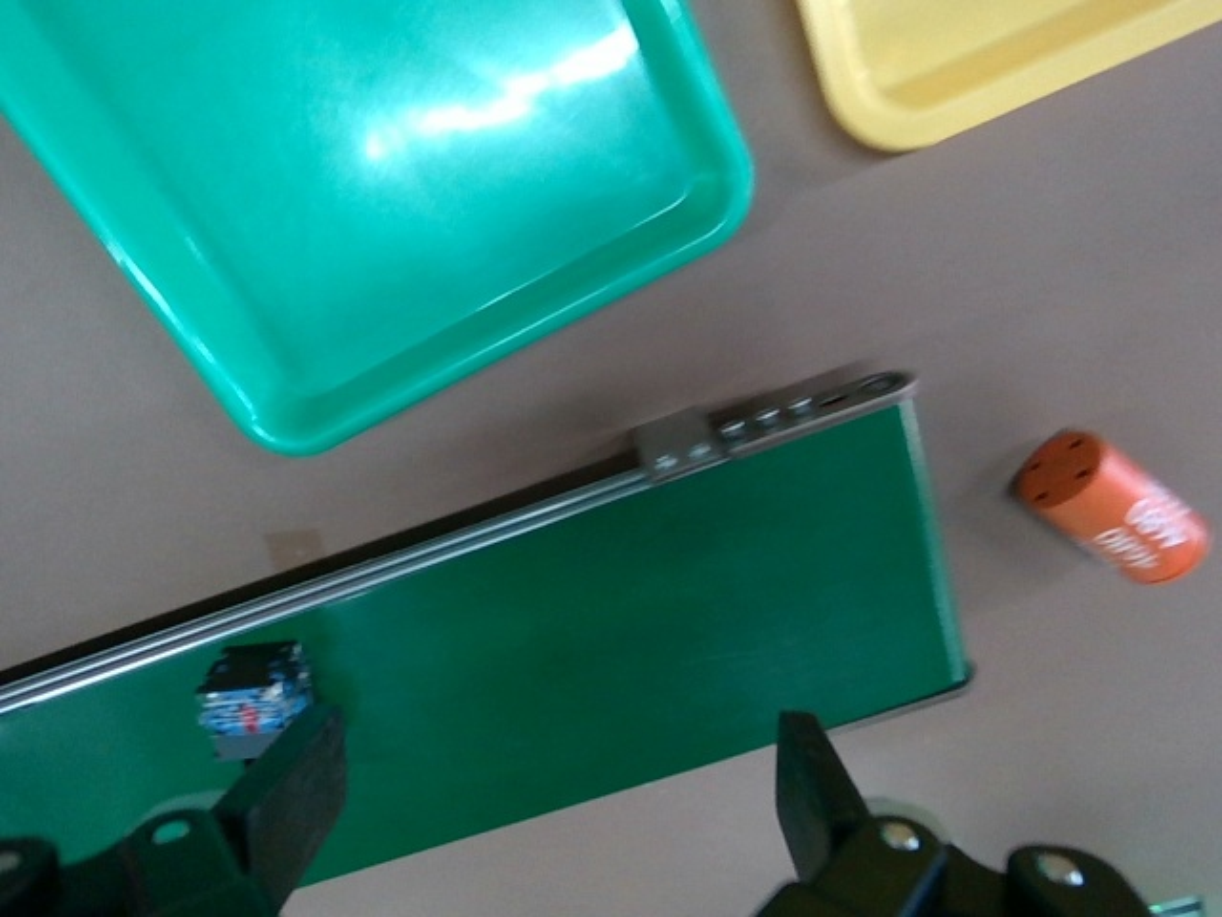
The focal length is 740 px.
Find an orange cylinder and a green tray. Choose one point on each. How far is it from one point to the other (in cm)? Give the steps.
Orange cylinder: pixel (1079, 482), depth: about 35.2 cm
Green tray: pixel (358, 199), depth: about 32.2 cm
Difference in the image plane: about 35.8 cm
Depth difference = 35.2 - 32.2 = 3.0 cm
Straight-line distance = sqrt(difference in the image plane^2 + depth difference^2) = sqrt(35.8^2 + 3.0^2) = 35.9 cm
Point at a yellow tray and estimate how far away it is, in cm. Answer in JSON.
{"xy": [913, 71], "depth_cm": 30.9}
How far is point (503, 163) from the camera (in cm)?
31.9
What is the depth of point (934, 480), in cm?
38.5
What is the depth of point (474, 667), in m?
0.333
